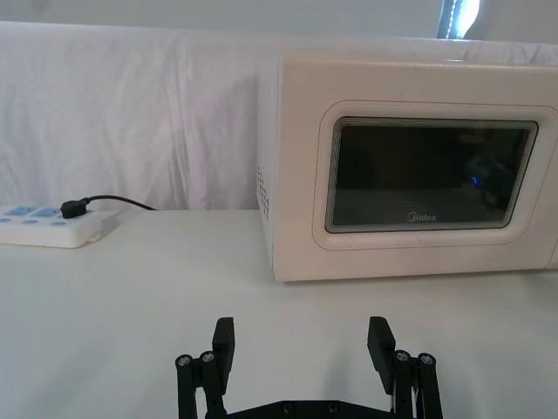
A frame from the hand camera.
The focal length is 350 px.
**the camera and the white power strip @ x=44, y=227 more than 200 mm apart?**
Yep.

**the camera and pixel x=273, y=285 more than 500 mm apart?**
Nope.

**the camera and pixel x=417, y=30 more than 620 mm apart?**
Yep.

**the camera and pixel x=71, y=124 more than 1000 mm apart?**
Nope.

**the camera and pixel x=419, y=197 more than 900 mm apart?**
Nope.

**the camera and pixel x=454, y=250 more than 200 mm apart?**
Yep.

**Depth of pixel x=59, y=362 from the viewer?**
288 mm.

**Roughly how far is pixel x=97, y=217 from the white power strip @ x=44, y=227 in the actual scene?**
69 mm.

